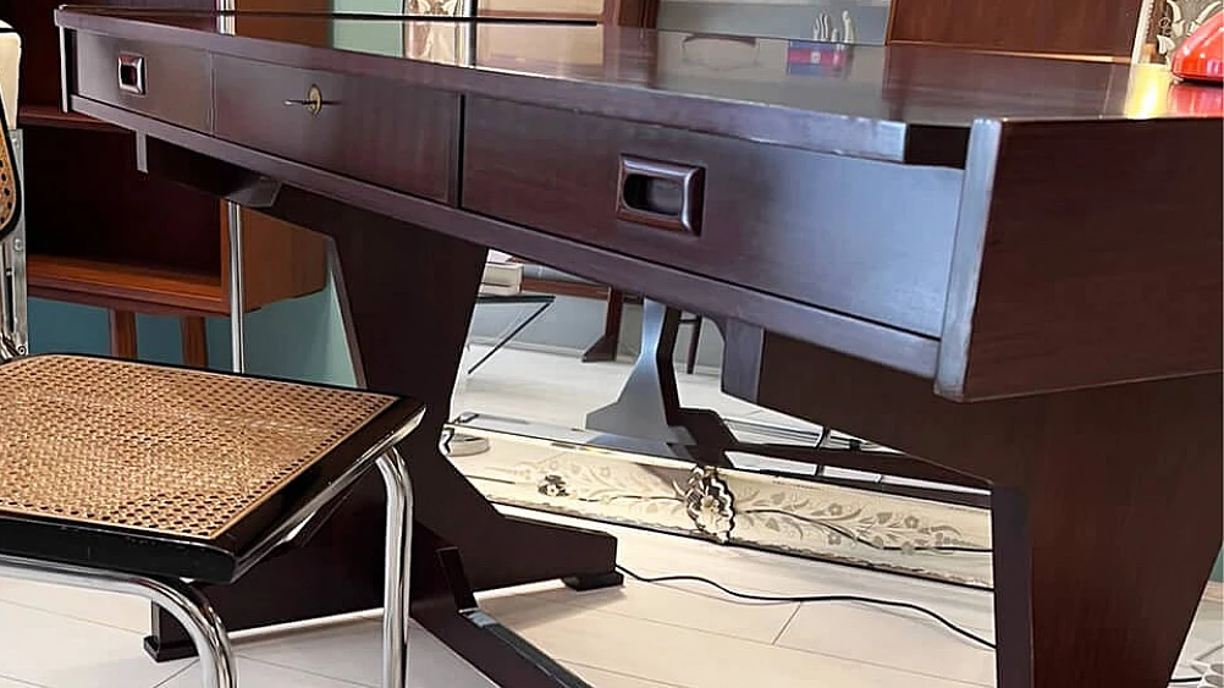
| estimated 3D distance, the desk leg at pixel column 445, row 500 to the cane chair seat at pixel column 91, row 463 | 0.89 metres |
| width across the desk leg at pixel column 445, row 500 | 0.57 metres |
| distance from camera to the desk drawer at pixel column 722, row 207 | 1.54 metres |
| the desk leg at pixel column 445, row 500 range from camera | 2.73 metres |
